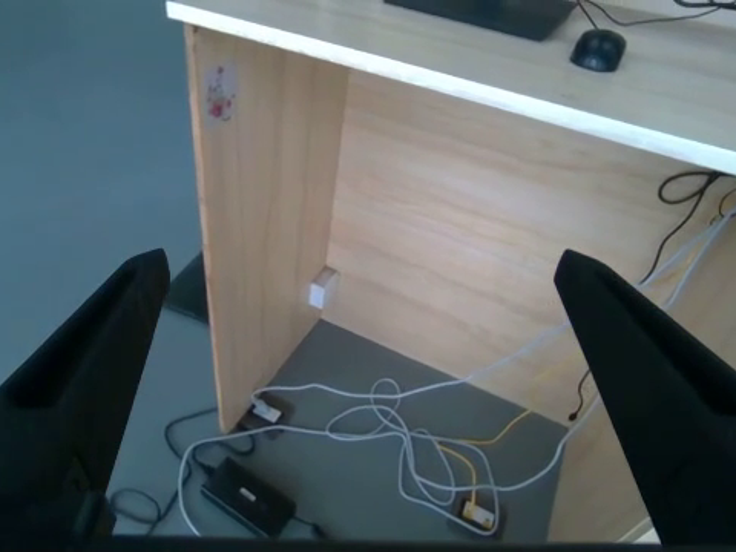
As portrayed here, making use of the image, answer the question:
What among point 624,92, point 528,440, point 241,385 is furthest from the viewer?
point 528,440

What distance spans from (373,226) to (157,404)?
66.4 cm

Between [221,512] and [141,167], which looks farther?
[141,167]

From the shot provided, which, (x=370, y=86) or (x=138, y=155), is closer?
(x=370, y=86)

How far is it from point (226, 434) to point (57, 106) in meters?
1.72

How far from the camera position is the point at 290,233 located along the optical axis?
1020 millimetres

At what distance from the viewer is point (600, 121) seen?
45.0 centimetres

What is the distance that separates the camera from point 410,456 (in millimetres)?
1175

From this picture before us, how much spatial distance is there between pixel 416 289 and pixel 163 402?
2.182 feet

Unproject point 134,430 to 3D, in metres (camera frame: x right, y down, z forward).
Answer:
(-0.539, 0.356, 1.123)

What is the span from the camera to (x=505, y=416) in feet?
4.17

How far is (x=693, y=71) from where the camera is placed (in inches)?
23.34

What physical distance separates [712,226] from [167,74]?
222.3 cm

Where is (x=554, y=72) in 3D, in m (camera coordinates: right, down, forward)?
(0.185, -0.203, 0.524)

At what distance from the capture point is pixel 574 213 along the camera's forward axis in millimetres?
983

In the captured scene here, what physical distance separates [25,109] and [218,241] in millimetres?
1825

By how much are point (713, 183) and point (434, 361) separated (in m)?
0.72

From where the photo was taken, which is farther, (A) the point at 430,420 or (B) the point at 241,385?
(A) the point at 430,420

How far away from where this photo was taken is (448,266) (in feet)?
3.79

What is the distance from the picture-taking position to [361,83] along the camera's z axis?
983 millimetres

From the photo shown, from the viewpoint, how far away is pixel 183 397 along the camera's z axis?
3.896 ft

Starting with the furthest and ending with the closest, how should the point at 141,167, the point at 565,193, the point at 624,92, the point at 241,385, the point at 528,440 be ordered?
the point at 141,167 > the point at 528,440 > the point at 241,385 > the point at 565,193 > the point at 624,92

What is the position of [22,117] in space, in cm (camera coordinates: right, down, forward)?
(-141.9, -65.3, 198.2)
